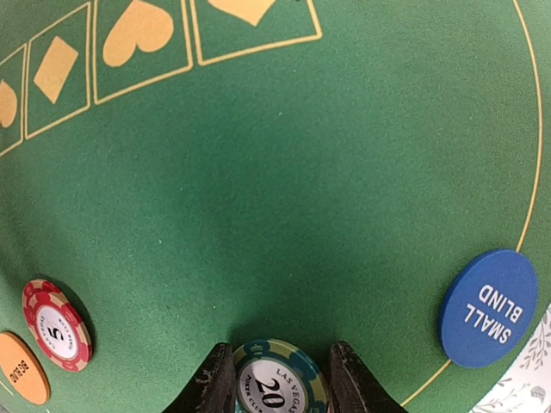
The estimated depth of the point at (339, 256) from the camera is 91mm.
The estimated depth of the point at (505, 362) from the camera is 89mm.
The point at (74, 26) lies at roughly 93mm from the camera.
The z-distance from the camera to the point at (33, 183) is 99mm.
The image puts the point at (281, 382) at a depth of 86mm.
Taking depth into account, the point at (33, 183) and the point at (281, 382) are 130mm apart.
